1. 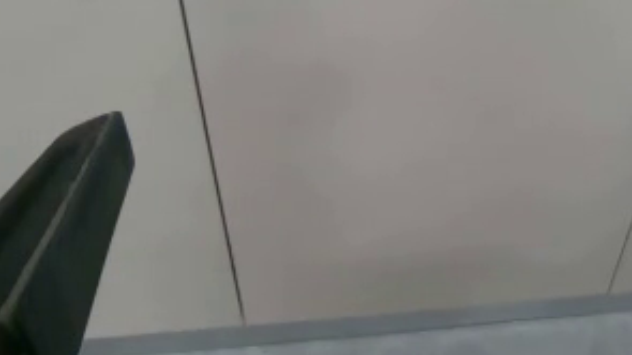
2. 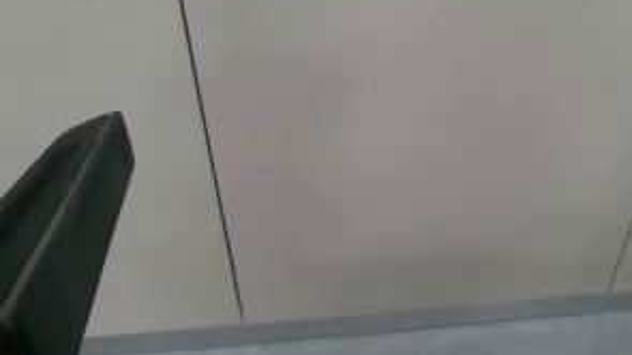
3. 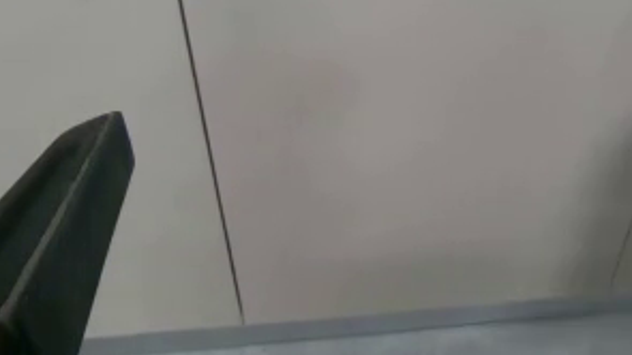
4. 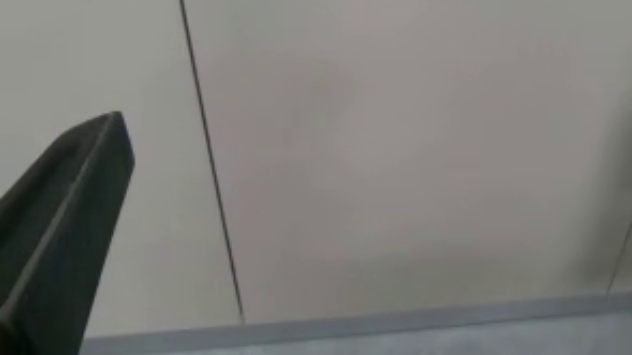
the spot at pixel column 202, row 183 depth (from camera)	574 mm.
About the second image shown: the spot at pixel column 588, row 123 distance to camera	578 mm.
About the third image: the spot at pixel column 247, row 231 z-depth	619 mm.
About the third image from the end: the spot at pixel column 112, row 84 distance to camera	502 mm.
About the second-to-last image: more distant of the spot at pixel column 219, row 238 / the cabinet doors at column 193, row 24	The spot at pixel column 219, row 238.
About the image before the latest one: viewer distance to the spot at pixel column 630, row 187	637 mm.
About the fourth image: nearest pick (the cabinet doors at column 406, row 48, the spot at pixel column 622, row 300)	The cabinet doors at column 406, row 48.
